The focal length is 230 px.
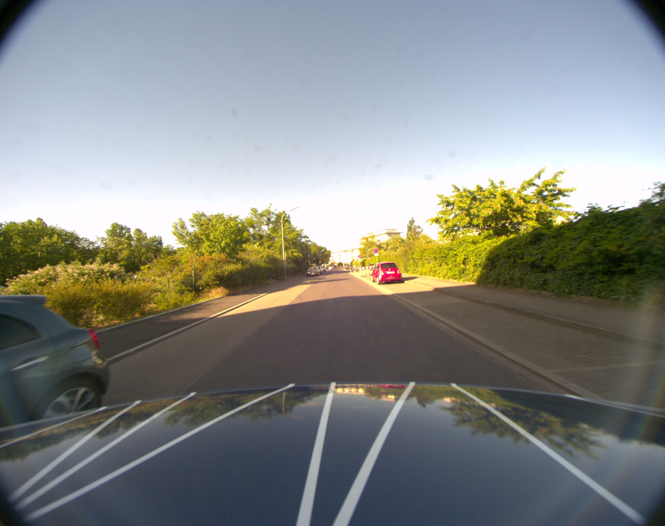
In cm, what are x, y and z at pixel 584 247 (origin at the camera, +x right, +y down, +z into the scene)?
(614, -44, 571)

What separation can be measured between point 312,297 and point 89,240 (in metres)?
104

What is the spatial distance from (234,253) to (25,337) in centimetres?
1707

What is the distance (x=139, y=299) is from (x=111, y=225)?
8816 cm

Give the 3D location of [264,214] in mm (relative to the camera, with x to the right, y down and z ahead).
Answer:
(-12007, -8895, 40413)

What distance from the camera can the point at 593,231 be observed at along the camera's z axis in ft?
18.8

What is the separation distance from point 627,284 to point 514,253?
119 inches

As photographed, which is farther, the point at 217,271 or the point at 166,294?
the point at 217,271

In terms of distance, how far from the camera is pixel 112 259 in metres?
75.2

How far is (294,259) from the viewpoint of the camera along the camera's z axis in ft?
123

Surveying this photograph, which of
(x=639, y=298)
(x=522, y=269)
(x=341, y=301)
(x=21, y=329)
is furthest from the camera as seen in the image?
(x=341, y=301)

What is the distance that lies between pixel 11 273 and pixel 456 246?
268 ft

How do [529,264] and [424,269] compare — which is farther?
[424,269]

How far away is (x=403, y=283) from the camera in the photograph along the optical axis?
15.8 m

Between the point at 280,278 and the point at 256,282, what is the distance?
696 cm

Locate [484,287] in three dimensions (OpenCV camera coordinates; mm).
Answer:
(6437, 910, 9976)

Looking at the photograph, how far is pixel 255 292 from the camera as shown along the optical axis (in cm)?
1633

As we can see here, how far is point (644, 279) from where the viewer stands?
4.87 meters

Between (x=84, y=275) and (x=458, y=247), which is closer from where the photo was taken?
(x=458, y=247)

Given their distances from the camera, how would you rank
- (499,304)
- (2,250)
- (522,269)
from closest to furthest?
1. (499,304)
2. (522,269)
3. (2,250)

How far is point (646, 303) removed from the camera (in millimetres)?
4896

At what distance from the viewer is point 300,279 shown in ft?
96.5

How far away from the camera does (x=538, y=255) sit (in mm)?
7198
